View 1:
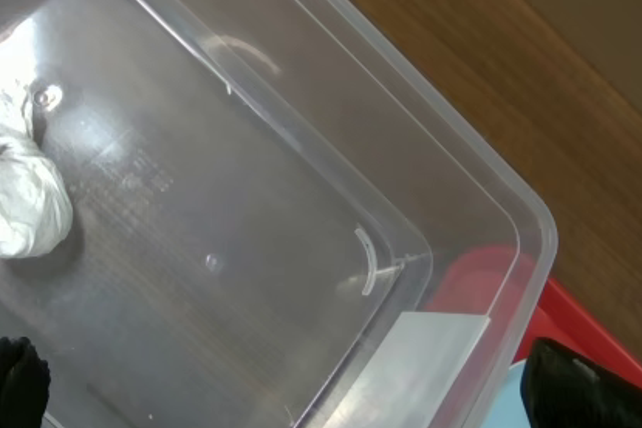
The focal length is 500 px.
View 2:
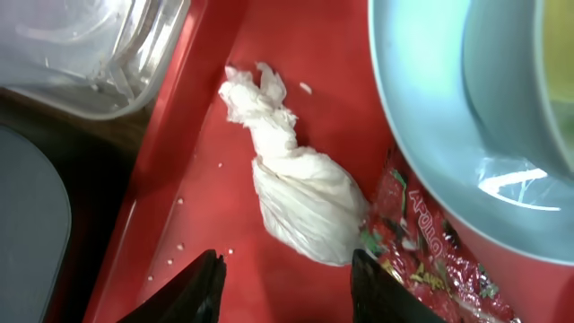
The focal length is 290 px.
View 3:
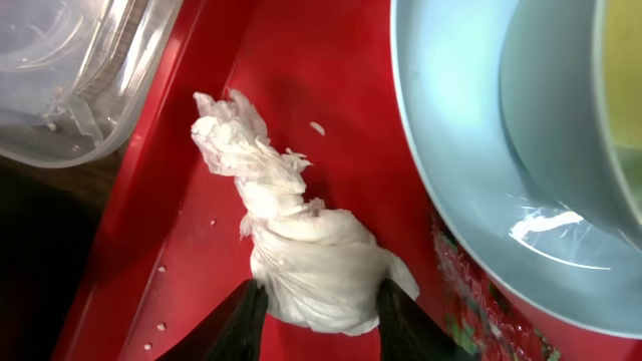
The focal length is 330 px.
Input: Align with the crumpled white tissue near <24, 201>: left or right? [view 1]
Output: left
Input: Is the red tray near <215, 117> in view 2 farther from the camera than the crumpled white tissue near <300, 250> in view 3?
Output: Yes.
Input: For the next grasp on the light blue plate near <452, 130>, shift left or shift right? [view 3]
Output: right
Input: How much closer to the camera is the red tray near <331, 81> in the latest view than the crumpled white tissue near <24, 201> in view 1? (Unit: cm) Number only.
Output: 10
